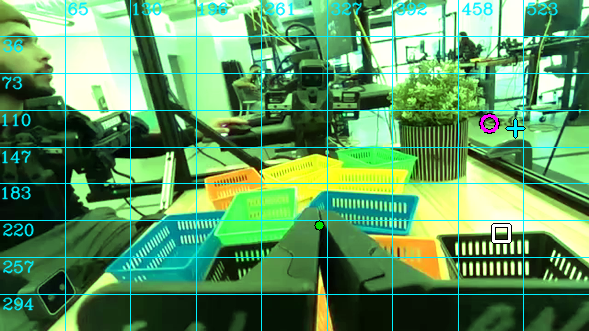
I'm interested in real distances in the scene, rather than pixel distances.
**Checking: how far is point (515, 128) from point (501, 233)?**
362 centimeters

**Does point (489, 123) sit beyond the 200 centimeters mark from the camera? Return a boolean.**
True

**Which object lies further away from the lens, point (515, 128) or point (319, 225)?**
Point (515, 128)

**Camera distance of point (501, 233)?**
33 centimeters

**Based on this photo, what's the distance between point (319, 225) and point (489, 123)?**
415 centimeters

